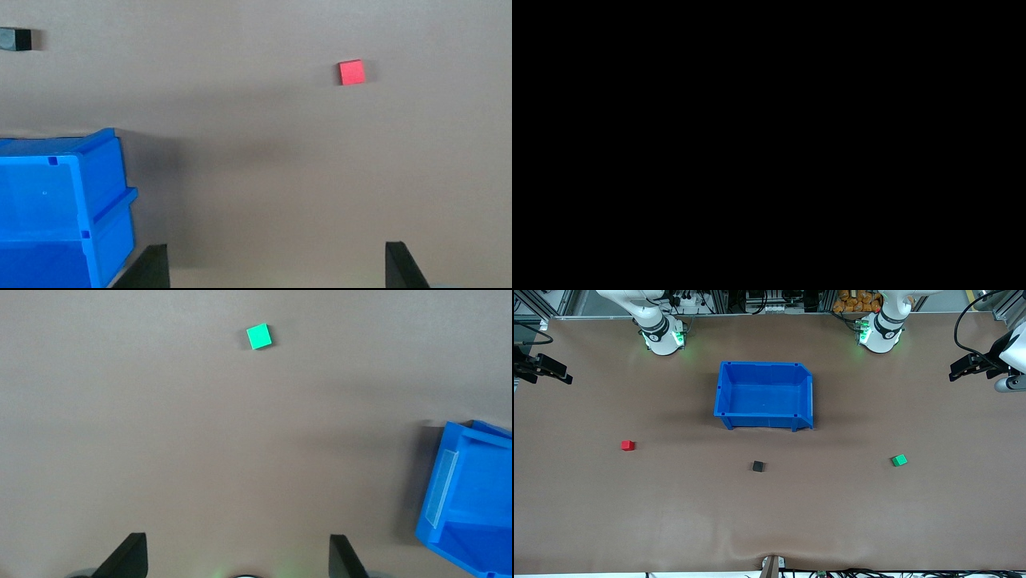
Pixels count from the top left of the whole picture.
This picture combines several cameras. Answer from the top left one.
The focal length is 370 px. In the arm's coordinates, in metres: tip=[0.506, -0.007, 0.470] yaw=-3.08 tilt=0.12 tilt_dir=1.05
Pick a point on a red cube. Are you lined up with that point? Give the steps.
Red cube: at (351, 71)
Going straight down, the gripper lands at: (310, 91)
Error right in the picture ≈ 0.065 m
Error up in the picture ≈ 0.036 m
Picture right, in the arm's axes = (cos(yaw), sin(yaw)) = (cos(-3.08), sin(-3.08)) = (-0.998, -0.062)
Picture up, in the arm's axes = (-sin(yaw), cos(yaw)) = (0.062, -0.998)
Move = error right × picture right + error up × picture up = 0.065 × (-0.998, -0.062) + 0.036 × (0.062, -0.998) = (-0.063, -0.040) m
Target = tip + move = (0.506, -0.007) + (-0.063, -0.040) = (0.443, -0.047) m
Distance to move = √((-0.063)² + (-0.040)²) = 0.075 m
Lined up (within 0.02 m)? 0.075 ≥ 0.02, so no
